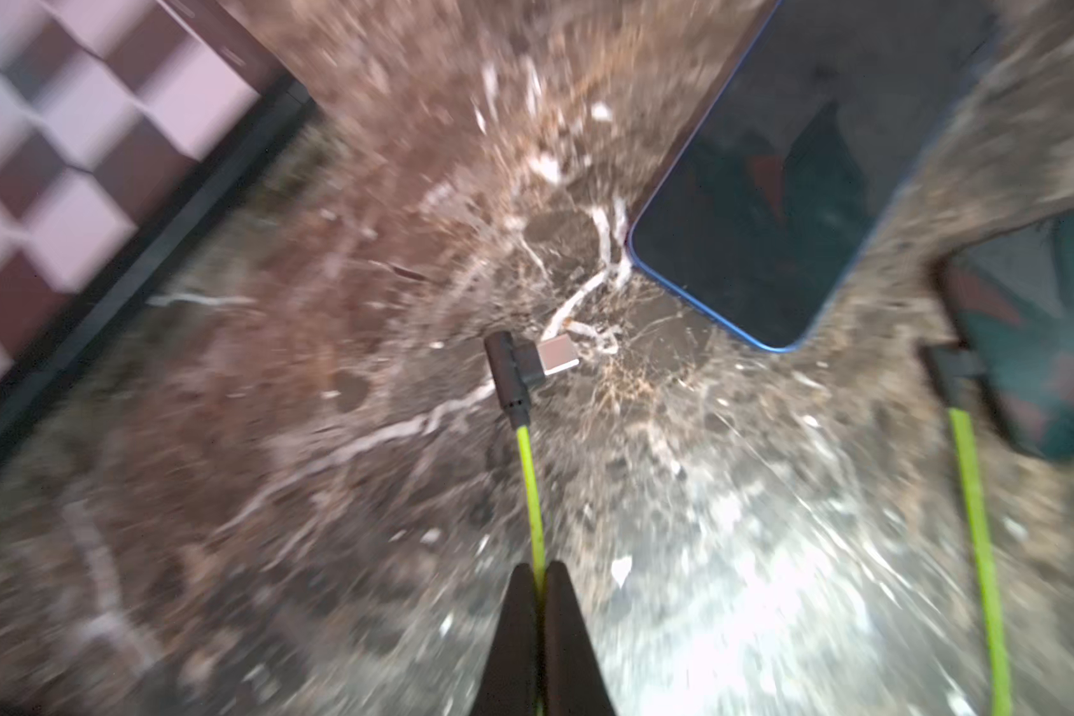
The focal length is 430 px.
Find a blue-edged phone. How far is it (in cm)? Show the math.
Pixel: (800, 169)
Edge pixels: (728, 79), (894, 191)
Size in pixels = √((894 − 728)² + (191 − 79)²) = 200 px
Physical size ≈ 7.0 cm
Distance from the camera = focal length × physical size / size in pixels = 430 × 7.0 / 200 = 15.1 cm
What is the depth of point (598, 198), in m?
0.170
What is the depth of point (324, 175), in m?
0.183
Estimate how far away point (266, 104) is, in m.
0.161
